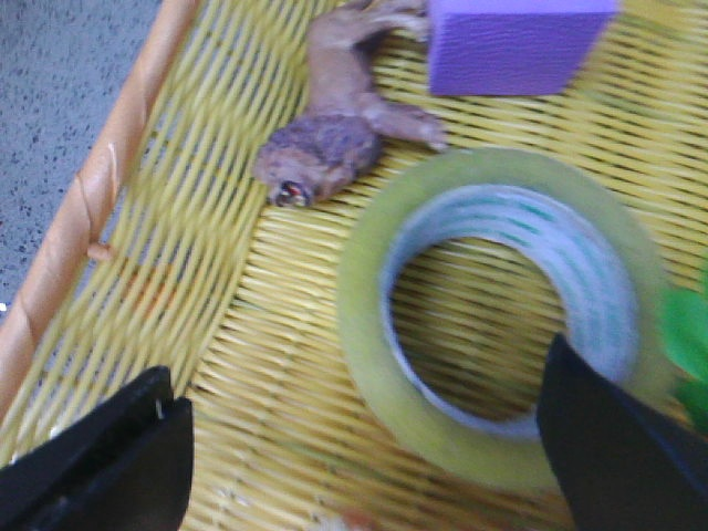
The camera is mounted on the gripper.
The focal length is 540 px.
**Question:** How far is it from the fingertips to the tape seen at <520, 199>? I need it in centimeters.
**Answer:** 10.8 centimeters

